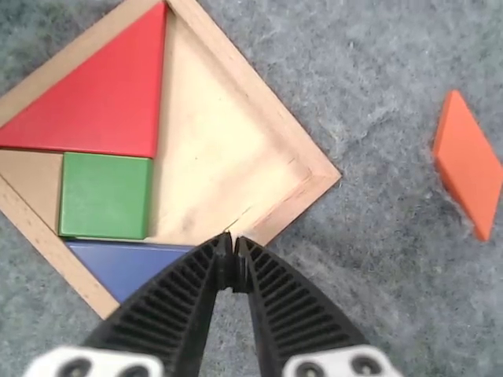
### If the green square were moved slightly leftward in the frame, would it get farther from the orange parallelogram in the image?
yes

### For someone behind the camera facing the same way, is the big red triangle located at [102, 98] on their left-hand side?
yes

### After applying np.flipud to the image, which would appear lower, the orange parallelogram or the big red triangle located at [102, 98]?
the big red triangle

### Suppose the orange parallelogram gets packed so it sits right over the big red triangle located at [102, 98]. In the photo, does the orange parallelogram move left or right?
left

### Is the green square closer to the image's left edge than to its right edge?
yes

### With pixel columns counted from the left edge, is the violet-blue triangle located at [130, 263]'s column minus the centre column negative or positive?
negative

